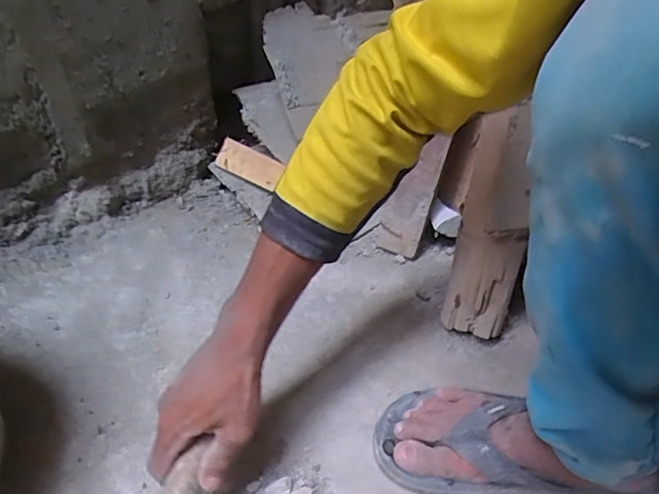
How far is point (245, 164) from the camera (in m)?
0.768
